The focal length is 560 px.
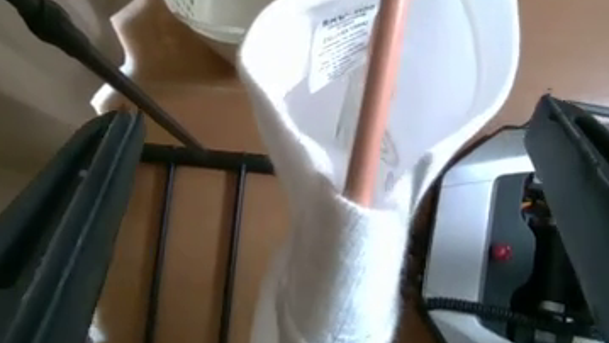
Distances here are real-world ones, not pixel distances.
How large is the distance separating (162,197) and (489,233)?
711mm

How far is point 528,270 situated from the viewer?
991 mm

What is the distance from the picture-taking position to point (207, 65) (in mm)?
1306

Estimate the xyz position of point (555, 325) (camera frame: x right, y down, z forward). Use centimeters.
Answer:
(44.4, 27.1, 99.1)

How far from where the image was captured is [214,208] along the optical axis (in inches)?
49.36

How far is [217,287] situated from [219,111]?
0.403 meters

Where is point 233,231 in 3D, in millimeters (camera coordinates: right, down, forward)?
(-160, 133, 1240)

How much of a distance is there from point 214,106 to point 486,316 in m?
0.735

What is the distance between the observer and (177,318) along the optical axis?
1.234 metres

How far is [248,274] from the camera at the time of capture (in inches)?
48.17

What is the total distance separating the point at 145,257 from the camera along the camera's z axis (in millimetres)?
1248

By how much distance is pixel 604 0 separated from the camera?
48.59 inches

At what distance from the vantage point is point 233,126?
1.277m

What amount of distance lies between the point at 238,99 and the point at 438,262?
1.936 feet

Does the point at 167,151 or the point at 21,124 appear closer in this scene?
the point at 21,124

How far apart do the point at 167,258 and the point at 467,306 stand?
65.5 centimetres

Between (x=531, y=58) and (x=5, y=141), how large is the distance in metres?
1.068

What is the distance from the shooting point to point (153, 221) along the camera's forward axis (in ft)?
4.123

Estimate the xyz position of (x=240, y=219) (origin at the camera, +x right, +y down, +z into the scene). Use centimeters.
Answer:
(-14.5, 10.7, 124.3)
